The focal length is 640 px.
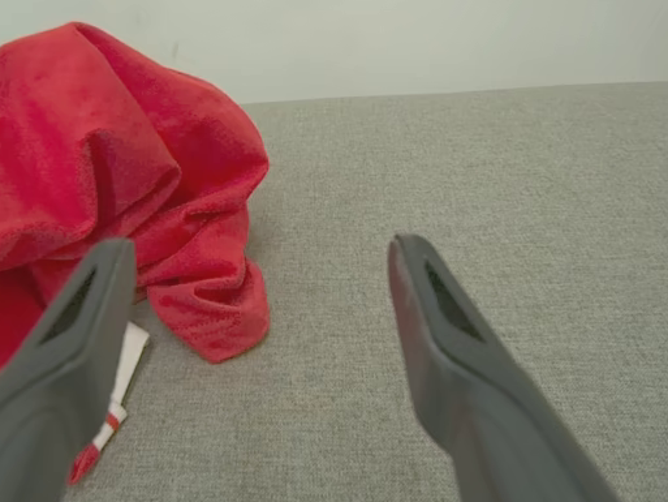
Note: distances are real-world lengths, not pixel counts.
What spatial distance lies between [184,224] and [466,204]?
160 millimetres

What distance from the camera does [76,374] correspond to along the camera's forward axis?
0.08m

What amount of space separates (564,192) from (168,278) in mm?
218

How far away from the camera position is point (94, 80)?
0.693 feet

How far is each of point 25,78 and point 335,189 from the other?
0.604 feet

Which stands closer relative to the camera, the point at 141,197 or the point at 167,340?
the point at 141,197

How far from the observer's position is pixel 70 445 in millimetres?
80

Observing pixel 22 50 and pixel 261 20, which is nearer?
pixel 22 50

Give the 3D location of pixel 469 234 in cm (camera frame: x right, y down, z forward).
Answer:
(6.6, -0.9, 32.1)

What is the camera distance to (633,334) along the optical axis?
26.9cm

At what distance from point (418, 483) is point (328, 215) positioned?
151 mm

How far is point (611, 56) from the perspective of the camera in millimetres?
662

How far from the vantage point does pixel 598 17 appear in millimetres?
637

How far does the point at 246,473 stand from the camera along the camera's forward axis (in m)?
0.22

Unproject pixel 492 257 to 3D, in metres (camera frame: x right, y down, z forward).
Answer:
(0.073, 0.002, 0.306)

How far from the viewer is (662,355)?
26.1 centimetres

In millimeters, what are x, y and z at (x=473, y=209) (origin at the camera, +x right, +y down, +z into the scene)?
(72, -22, 338)

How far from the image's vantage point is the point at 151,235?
245mm

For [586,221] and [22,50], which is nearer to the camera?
[22,50]

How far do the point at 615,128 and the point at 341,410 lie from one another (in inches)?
11.34

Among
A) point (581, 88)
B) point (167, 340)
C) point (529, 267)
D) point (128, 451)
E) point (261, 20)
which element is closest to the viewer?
point (128, 451)

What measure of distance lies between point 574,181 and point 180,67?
44.5 centimetres

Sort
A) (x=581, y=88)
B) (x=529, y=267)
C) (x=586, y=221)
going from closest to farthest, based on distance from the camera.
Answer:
(x=529, y=267) → (x=586, y=221) → (x=581, y=88)
